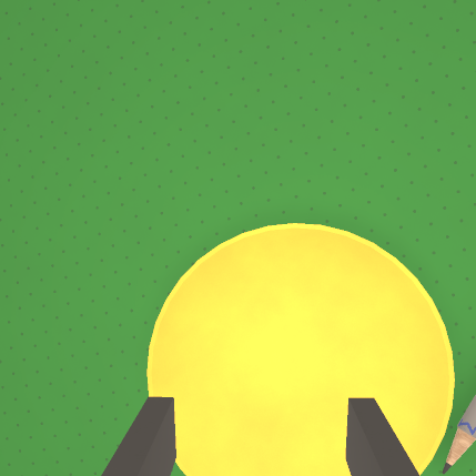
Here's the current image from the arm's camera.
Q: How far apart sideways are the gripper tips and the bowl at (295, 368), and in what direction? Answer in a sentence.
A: To be in line with the bowl, the fingertips should slide 2.4 centimetres to the right.
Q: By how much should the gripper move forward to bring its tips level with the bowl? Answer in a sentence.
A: Only counting the approach direction, the bowl is forward of the fingertip plane by 14.2 centimetres.
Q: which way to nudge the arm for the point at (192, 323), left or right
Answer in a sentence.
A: To bring the tool in line with the point at (192, 323), nudge it left.
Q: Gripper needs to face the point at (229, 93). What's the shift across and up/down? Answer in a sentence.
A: Lining the jaws up with the point at (229, 93) requires a translation of 2.4 centimetres to the left and 15.7 centimetres up.
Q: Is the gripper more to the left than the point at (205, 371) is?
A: no
